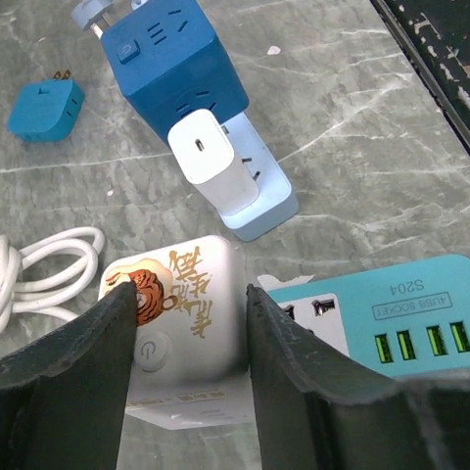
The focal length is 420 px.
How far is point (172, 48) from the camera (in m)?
0.224
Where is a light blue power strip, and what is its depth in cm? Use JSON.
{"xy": [410, 308], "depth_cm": 18.8}
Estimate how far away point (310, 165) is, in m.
0.266
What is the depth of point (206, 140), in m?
0.215
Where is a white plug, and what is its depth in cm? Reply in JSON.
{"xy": [214, 170], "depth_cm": 20.8}
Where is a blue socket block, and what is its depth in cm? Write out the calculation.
Location: (177, 78)
Endpoints: (122, 93), (221, 44)
Size in pixels = sqrt((221 - 122)^2 + (93 - 44)^2) = 110 px
True size ≈ 5.8 cm
Distance = focal length * true size / size in pixels = 420 * 5.8 / 110 = 22.1 cm
